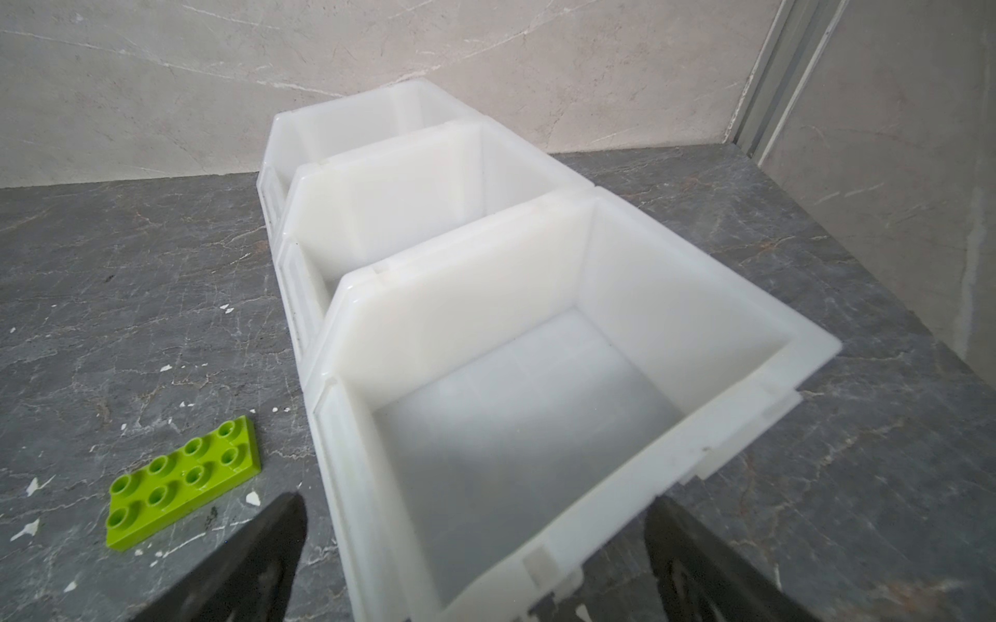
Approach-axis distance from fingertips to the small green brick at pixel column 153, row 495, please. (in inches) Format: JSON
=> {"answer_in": 2.1}
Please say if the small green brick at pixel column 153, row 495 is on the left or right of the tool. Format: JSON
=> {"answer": "left"}
